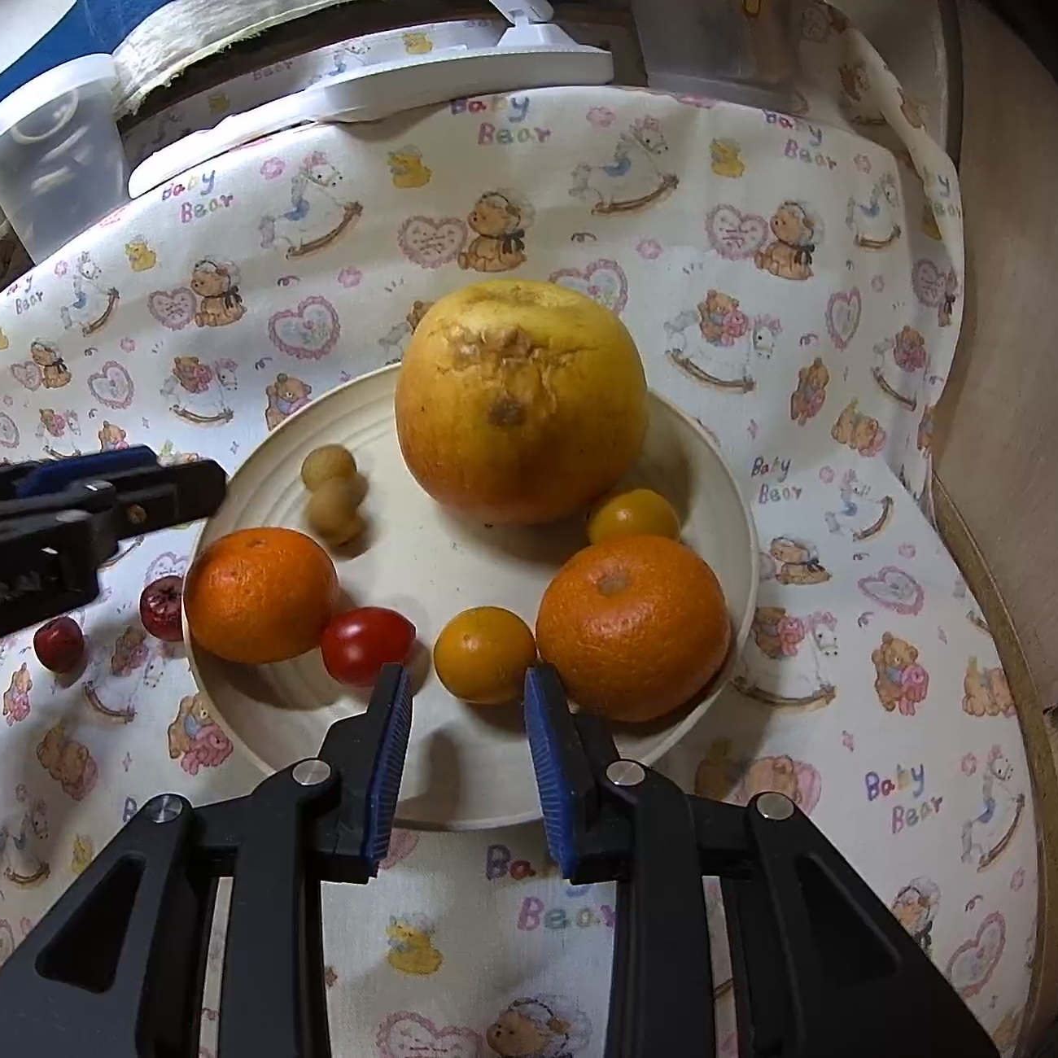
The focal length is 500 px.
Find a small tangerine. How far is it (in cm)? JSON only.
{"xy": [486, 653], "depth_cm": 12.1}
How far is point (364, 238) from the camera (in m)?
0.177
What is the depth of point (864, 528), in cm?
18.9
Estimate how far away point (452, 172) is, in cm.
15.5
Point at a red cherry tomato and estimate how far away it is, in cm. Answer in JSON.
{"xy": [365, 644], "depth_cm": 13.6}
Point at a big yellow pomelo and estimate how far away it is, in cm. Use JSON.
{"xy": [520, 401], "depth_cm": 12.9}
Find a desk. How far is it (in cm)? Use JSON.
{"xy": [876, 505], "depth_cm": 19.2}
